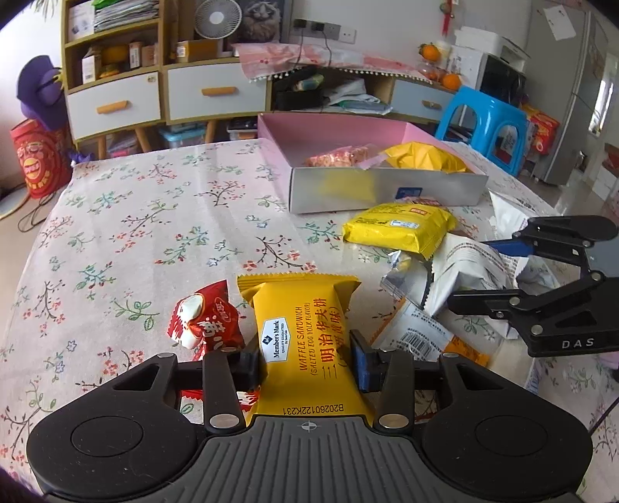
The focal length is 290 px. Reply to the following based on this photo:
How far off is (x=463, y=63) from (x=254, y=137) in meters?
1.185

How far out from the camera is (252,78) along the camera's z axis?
0.853 metres

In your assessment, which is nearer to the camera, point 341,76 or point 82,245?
point 82,245

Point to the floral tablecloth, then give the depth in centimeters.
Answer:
(128,217), 24.3 centimeters

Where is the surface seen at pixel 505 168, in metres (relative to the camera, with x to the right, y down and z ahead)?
(0.930, -0.471, 1.092)

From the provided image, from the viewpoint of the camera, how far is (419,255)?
199 mm

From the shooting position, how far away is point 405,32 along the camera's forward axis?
3.492ft

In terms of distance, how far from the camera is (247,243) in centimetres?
23.1

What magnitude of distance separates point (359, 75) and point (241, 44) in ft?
1.724

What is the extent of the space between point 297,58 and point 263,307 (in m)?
1.071

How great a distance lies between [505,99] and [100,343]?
192.0 cm

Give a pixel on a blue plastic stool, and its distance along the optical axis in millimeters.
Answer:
(488, 120), 882 millimeters

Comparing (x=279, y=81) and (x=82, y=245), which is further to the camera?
(x=279, y=81)

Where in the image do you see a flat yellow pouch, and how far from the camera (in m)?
[399,228], 0.206 m

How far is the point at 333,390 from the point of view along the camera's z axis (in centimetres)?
10.1

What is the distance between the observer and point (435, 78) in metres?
1.186

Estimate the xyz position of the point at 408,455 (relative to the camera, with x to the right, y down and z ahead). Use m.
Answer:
(0.020, 0.039, 0.047)

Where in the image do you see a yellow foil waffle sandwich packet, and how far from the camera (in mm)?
(300, 329), 122 mm

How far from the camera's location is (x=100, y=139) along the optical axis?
2.636ft

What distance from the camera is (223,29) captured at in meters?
0.766

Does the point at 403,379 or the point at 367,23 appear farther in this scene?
the point at 367,23
